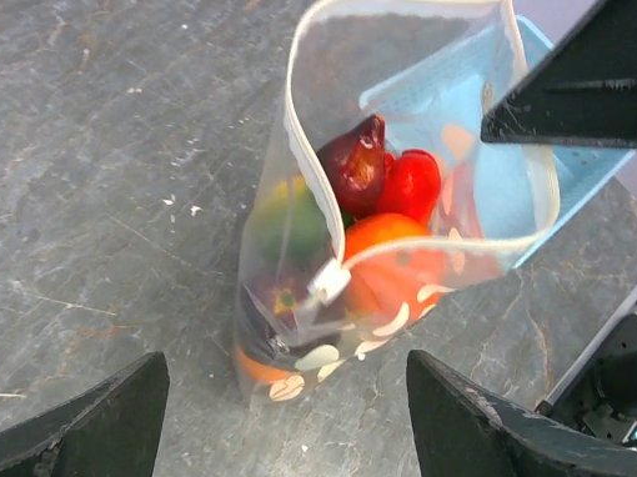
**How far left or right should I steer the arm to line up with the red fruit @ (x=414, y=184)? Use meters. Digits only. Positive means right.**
0.082

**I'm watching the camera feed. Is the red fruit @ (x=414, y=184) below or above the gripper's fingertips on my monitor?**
above

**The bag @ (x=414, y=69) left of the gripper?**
no

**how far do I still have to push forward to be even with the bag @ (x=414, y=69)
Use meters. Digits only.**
0.193

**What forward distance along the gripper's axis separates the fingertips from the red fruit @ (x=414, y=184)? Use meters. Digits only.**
0.175

